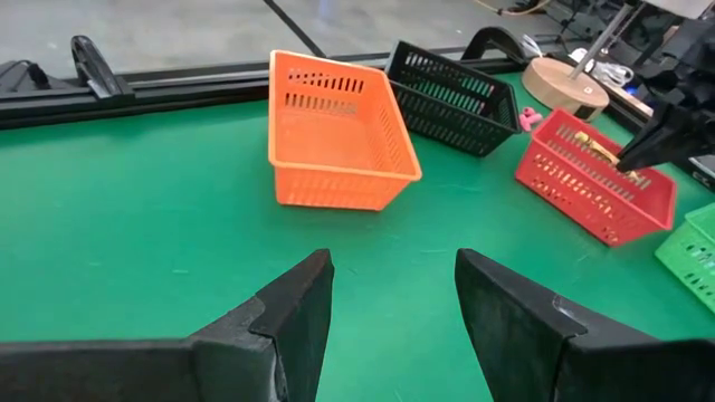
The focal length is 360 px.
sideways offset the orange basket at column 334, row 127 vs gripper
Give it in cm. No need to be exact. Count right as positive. -4
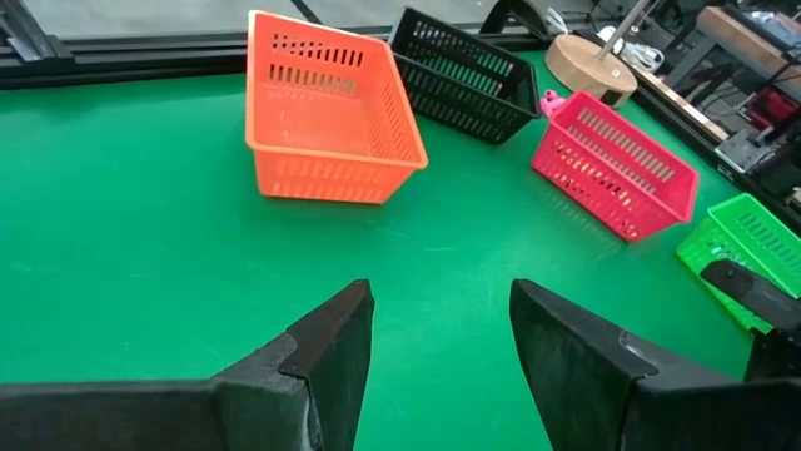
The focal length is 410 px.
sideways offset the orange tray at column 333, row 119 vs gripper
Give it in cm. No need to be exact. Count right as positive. -7
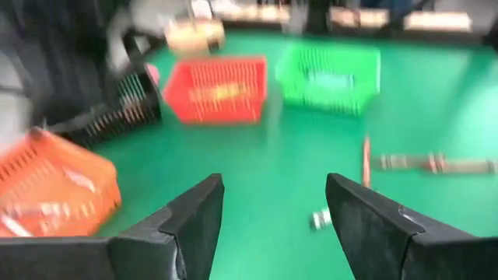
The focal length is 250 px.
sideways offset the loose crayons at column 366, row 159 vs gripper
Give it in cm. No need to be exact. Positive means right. +14
